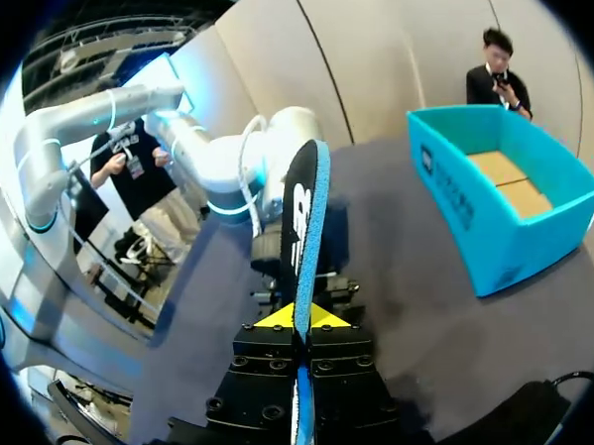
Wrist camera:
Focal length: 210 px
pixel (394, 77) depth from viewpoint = 42in.
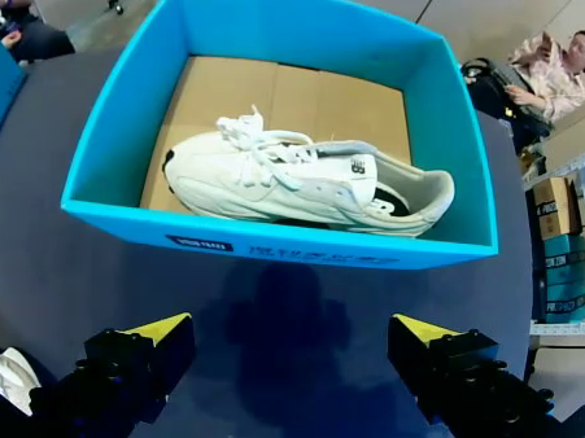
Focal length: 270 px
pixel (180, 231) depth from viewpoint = 7in.
